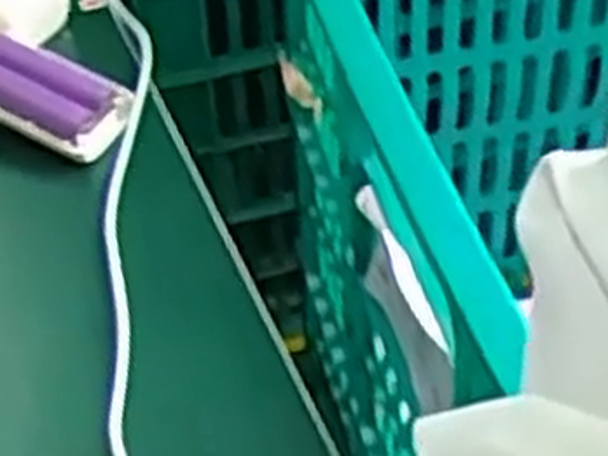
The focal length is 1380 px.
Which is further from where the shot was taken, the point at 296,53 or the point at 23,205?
the point at 296,53

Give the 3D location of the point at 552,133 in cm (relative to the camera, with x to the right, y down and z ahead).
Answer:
(15.0, -5.8, 85.7)

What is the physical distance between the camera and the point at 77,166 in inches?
23.34

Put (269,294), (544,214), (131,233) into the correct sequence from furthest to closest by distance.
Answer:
(269,294)
(131,233)
(544,214)

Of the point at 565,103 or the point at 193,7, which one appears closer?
the point at 193,7

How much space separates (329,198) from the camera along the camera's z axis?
72.9cm

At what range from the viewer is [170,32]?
30.25 inches

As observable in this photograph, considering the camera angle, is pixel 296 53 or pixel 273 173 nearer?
pixel 296 53

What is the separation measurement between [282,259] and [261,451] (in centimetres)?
43.0

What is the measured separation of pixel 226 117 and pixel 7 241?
22.7cm

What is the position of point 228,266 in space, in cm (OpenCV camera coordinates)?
(-3.1, 1.6, 56.5)

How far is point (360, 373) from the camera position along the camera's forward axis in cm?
73.6

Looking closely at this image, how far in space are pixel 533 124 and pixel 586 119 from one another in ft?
0.100

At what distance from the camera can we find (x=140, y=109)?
617 mm

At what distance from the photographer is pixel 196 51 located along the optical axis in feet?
2.580

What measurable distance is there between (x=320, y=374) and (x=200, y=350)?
390 millimetres

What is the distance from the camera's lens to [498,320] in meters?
0.474

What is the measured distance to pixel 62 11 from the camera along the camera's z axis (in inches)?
25.76

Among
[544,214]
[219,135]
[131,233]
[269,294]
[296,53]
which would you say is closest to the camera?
[544,214]

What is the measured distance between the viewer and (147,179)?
23.60 inches

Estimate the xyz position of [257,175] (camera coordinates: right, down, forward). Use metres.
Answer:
(-0.028, -0.032, 0.844)

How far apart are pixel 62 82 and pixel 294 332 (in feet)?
1.310

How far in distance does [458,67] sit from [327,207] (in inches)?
5.23
